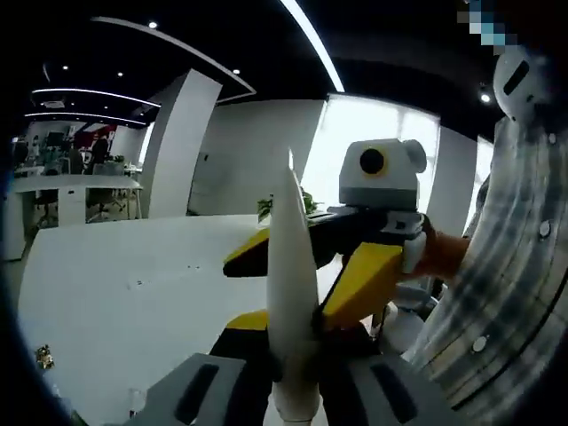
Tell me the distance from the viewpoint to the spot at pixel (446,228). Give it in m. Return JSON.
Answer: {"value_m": 1.81}
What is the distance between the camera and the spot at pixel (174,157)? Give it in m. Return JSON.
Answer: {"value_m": 2.15}
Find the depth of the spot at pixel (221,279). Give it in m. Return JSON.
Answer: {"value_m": 0.57}
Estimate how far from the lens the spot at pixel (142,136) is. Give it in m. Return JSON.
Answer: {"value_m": 3.92}
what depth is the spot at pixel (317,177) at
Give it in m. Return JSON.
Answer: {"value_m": 2.52}
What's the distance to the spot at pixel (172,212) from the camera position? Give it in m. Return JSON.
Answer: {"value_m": 2.44}
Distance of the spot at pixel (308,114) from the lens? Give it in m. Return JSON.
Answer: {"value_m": 2.46}
